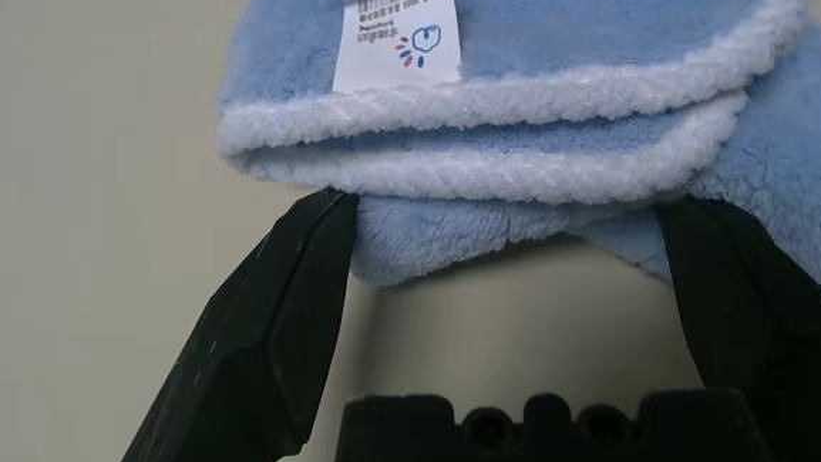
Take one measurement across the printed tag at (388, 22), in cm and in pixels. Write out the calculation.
Actual span ≈ 2.5 cm
Edge pixels: (344, 27), (455, 15)
Span in pixels = √((455 - 344)² + (27 - 15)²) = 112 px
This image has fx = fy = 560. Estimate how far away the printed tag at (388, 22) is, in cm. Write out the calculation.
Depth = focal length · actual span / span in pixels = 560 · 2.5 / 112 = 12.5 cm
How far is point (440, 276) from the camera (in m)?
0.154
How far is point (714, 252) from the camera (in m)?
0.094
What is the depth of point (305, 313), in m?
0.091
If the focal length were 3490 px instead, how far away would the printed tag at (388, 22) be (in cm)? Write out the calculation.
Depth = focal length · actual span / span in pixels = 3490 · 2.5 / 112 = 77.9 cm
